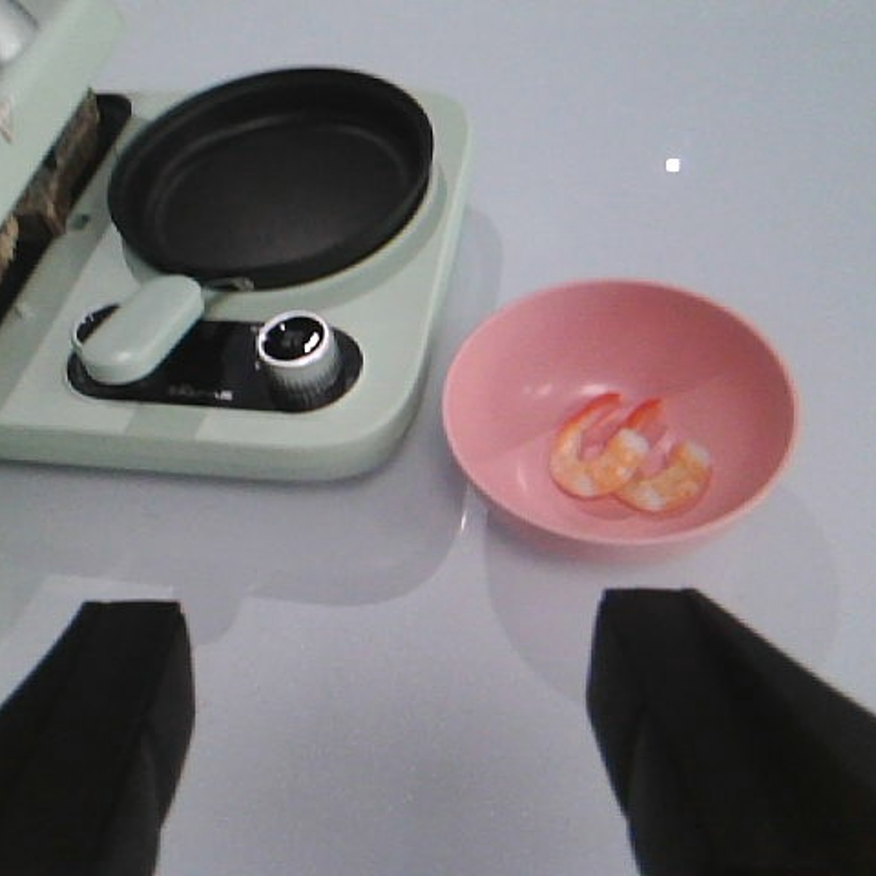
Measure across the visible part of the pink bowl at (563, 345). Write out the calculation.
True size ~ 12.9 cm
Opposite edges: (444, 417), (796, 417)
Apparent size = 796 - 444 = 352 px
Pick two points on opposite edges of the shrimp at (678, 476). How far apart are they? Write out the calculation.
True size ~ 3.7 cm
Opposite edges: (638, 508), (706, 454)
Apparent size = sqrt((706 - 638)**2 + (508 - 454)**2) = 87 px
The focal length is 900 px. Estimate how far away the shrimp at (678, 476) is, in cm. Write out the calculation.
Distance = focal length * true size / apparent size = 900 * 3.7 / 87 = 38.3 cm
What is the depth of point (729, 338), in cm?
37.2
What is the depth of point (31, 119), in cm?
42.0
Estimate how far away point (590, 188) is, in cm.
51.7
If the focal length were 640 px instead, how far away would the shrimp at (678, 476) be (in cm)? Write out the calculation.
Distance = focal length * true size / apparent size = 640 * 3.7 / 87 = 27.2 cm
